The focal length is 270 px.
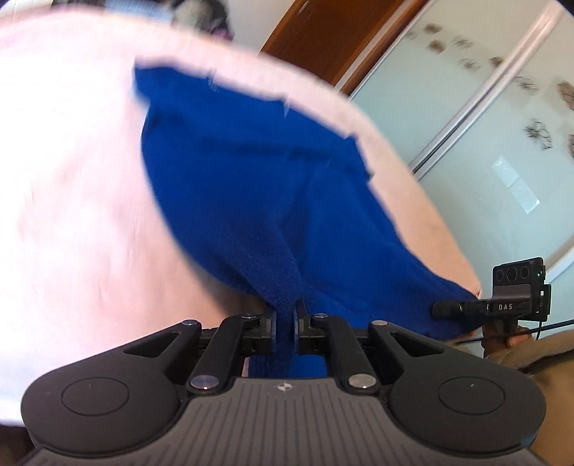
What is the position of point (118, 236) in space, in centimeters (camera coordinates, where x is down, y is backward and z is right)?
(0.0, -17.0, -12.0)

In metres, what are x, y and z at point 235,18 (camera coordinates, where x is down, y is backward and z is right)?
(-1.875, -1.710, -0.406)

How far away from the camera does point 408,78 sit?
3.719 ft

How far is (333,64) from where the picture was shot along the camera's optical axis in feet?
7.36

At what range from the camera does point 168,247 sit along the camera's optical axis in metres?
0.19

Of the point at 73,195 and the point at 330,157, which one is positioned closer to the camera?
the point at 73,195

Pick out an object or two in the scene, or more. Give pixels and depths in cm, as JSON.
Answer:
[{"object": "blue sweater", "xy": [251, 186], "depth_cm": 28.1}, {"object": "bed", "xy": [72, 215], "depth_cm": 15.5}]

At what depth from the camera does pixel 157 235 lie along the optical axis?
190 mm

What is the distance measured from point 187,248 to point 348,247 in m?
0.17

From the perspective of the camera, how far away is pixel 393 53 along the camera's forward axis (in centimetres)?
121.6

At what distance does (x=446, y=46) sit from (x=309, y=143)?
4.070 ft

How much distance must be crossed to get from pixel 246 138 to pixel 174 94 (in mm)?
126

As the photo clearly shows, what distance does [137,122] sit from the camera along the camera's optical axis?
0.24 m

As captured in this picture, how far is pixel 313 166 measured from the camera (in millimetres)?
381

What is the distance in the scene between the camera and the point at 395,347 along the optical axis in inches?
2.81

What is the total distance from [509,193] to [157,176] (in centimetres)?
110.1

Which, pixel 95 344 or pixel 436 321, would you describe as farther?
pixel 436 321

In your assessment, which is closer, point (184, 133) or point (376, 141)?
point (184, 133)
